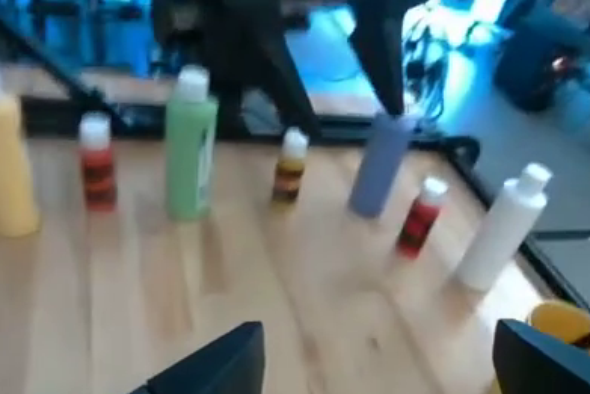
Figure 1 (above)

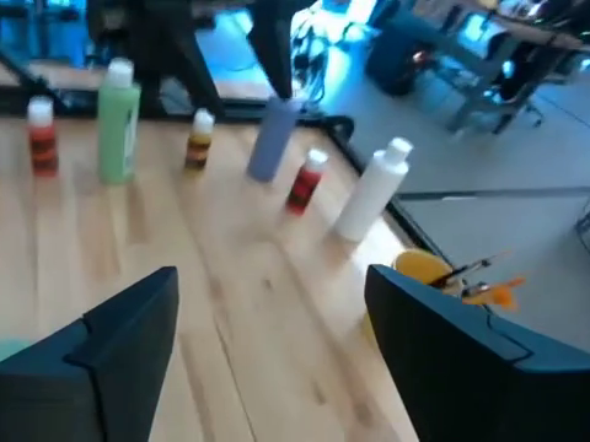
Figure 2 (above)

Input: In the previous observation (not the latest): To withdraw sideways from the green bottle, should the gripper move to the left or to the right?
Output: Right
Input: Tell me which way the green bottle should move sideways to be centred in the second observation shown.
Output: Right
